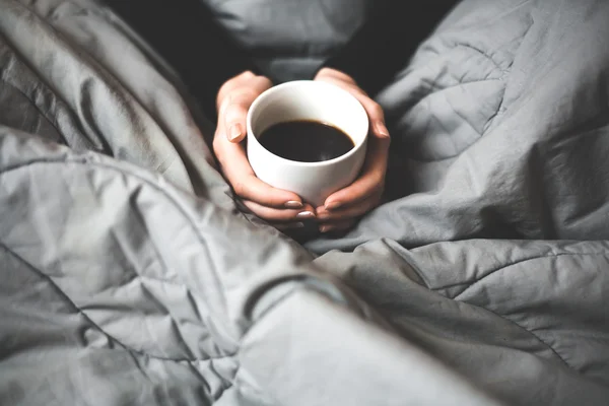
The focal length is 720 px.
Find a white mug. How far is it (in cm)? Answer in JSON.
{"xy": [308, 110], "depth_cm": 57.0}
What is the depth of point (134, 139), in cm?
50.5
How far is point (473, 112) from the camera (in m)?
0.550
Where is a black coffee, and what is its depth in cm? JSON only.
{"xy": [306, 141], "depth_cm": 56.9}
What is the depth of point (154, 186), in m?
0.430
